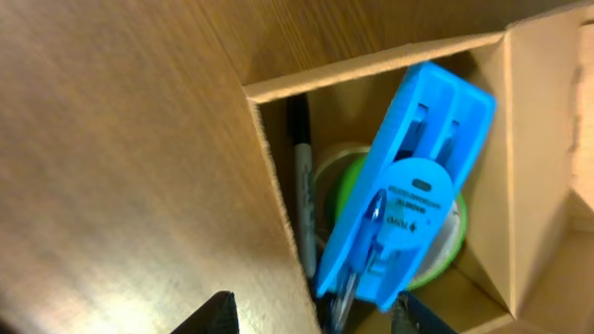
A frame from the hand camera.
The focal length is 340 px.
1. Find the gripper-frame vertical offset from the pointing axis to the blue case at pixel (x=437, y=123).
2.4cm up.
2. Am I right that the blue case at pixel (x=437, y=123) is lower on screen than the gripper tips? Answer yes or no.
No.
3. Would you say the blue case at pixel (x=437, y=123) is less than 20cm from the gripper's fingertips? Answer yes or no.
Yes.
